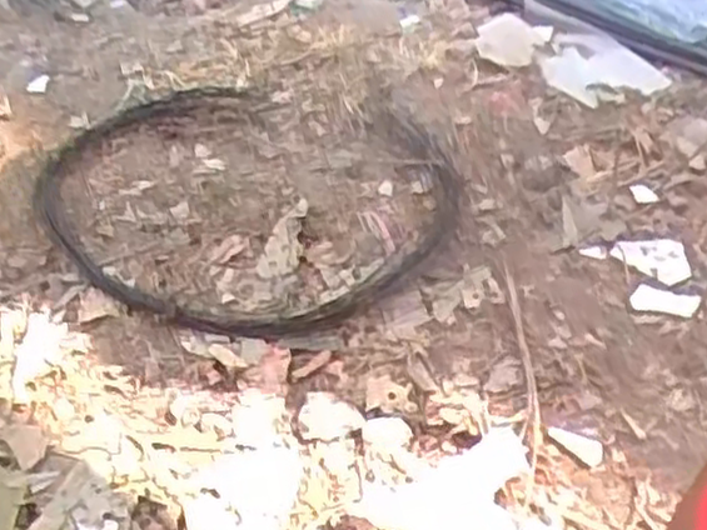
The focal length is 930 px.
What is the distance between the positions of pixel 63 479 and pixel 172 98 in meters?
0.45

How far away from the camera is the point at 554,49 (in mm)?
1125

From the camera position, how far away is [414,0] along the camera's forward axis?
120.1cm

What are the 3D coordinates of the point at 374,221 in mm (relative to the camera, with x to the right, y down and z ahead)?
(20, -40, 863)

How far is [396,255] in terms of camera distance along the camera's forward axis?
2.718 feet

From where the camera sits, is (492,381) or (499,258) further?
(499,258)

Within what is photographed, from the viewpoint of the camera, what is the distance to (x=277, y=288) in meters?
0.82

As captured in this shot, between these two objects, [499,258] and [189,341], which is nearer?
[189,341]

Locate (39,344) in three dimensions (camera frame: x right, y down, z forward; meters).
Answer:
(-0.258, 0.065, 0.761)

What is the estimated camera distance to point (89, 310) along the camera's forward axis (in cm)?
79.1

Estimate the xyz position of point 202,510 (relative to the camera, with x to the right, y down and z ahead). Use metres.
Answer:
(-0.109, 0.176, 0.667)

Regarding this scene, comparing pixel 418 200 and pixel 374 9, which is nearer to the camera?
pixel 418 200

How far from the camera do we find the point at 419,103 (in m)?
1.04

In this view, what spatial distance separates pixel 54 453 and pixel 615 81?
748 mm

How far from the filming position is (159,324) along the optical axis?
0.78 m

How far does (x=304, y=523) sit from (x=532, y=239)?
1.201 ft

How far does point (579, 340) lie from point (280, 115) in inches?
15.97

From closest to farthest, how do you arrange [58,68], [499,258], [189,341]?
[189,341], [499,258], [58,68]

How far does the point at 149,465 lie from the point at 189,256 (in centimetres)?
21.8

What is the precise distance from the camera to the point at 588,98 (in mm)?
1065

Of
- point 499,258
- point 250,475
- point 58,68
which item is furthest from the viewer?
point 58,68

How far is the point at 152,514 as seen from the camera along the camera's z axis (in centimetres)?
66.4

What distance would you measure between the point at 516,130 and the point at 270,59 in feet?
0.92
